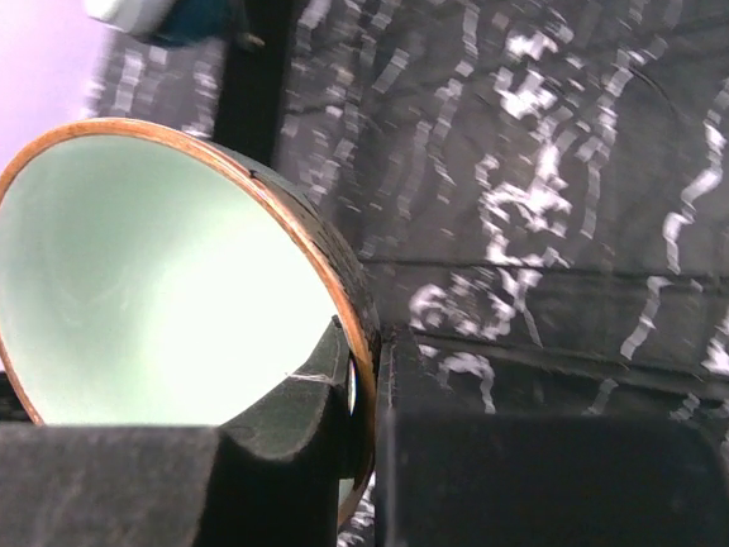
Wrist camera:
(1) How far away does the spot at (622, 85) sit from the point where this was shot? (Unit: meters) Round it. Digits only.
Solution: 0.23
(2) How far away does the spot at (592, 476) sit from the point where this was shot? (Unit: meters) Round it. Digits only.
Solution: 0.03
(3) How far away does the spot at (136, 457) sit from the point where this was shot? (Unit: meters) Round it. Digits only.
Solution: 0.03
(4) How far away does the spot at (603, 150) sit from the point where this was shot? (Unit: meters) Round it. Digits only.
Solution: 0.23
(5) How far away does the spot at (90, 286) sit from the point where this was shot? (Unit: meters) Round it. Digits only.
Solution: 0.17
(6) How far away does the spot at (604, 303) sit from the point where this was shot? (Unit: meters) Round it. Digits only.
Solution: 0.22
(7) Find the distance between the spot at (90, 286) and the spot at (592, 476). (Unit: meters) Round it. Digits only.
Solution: 0.17
